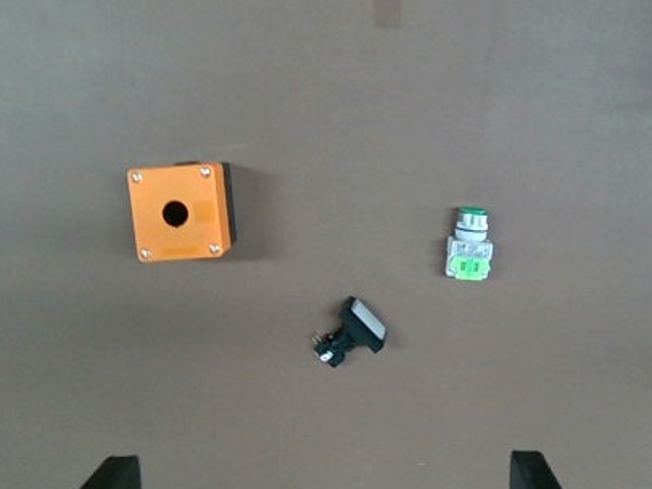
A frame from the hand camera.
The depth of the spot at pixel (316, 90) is 55.8 centimeters.
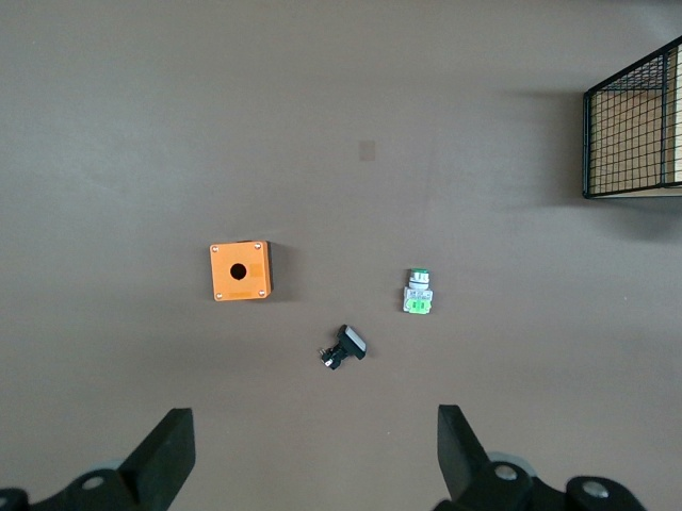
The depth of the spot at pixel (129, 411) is 62.9 centimeters.
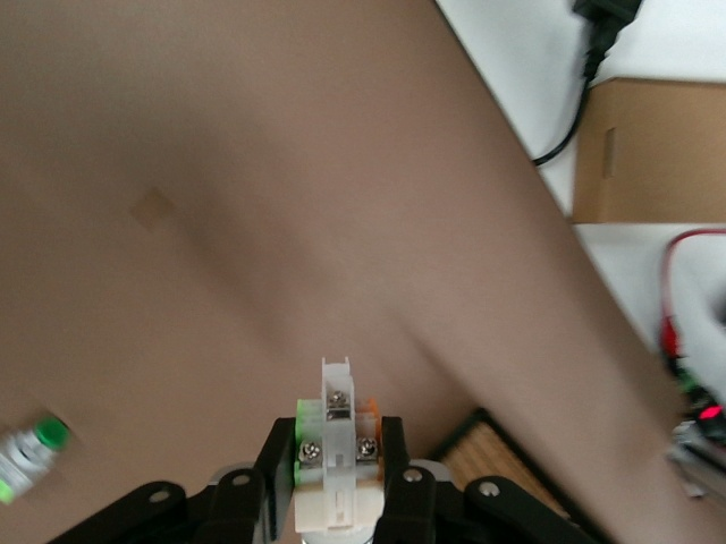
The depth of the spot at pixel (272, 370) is 38.3 centimeters.
